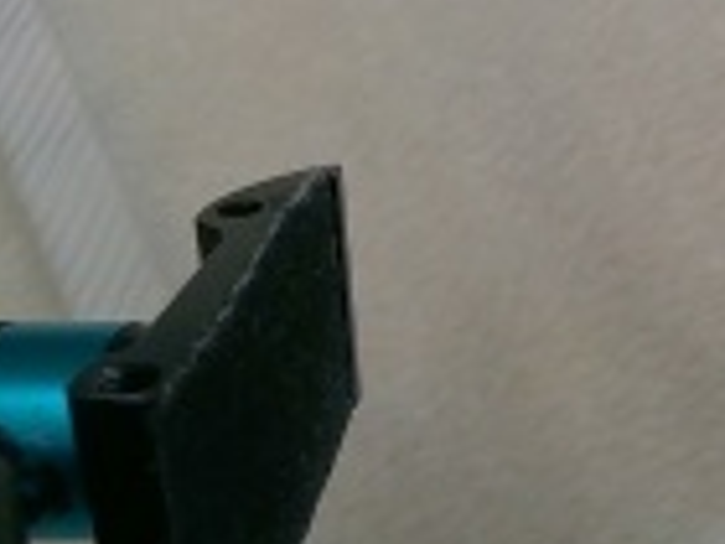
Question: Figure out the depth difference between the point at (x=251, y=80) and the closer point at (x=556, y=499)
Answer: about 3.7 centimetres

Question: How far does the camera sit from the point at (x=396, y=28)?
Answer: about 19.8 centimetres

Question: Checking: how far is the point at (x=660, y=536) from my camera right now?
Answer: about 15.6 centimetres

